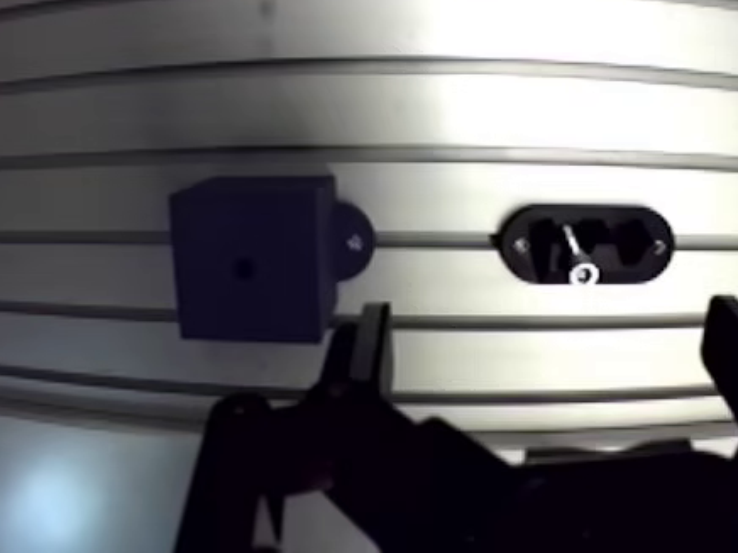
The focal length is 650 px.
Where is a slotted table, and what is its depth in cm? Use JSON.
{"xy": [603, 102], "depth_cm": 35.7}
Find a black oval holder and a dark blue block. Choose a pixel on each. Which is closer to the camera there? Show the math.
Black oval holder: pixel (589, 244), depth ≈ 34.2 cm
Dark blue block: pixel (251, 256), depth ≈ 30.3 cm
Compare the depths: 30.3 < 34.2
Answer: dark blue block
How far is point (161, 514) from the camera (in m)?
0.405
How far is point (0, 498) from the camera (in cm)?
40.4
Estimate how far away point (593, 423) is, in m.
0.401
